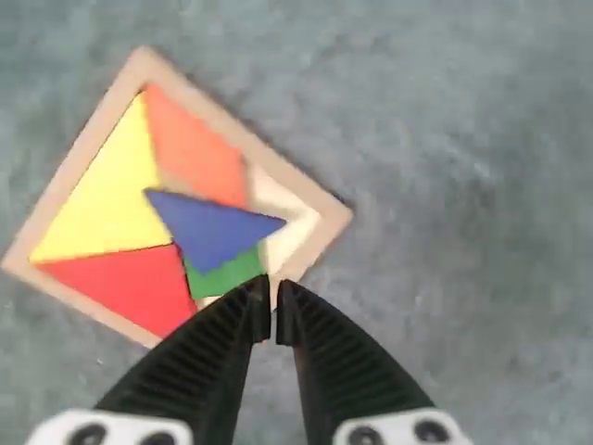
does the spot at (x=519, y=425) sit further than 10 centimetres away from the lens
Yes.
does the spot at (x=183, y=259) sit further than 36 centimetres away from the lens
No.
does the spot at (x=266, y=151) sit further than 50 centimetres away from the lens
No.
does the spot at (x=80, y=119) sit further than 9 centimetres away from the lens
Yes.
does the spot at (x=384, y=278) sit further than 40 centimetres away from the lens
No.
